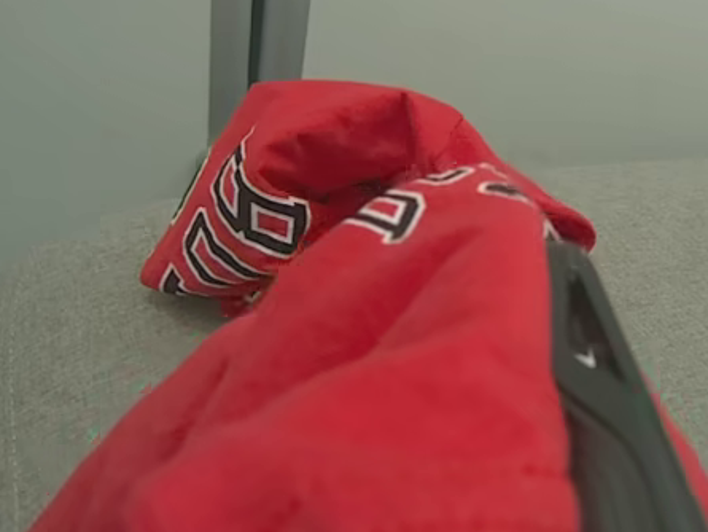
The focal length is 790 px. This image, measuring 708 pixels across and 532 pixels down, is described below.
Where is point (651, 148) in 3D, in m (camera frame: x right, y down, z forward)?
(0.369, -0.144, 0.915)

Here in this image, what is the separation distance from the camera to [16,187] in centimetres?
70.5

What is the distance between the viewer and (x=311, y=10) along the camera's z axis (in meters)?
0.684

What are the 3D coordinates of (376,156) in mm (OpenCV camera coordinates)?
(9, -42, 301)

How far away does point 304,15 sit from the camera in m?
0.685

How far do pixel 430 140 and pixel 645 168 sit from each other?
0.314 meters

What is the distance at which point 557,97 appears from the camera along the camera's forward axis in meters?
0.823

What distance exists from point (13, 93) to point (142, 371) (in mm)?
401

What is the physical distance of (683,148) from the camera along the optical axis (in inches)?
36.92

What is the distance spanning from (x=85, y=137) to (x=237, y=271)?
0.422 metres

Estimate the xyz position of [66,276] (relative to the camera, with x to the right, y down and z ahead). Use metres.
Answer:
(-0.134, 0.004, 0.403)

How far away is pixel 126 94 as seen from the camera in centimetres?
68.4

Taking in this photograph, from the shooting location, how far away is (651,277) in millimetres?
410

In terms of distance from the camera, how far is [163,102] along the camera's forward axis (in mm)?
697

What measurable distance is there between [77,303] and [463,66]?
0.494 metres

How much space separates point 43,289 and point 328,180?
0.166 metres

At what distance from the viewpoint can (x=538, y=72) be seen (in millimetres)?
793
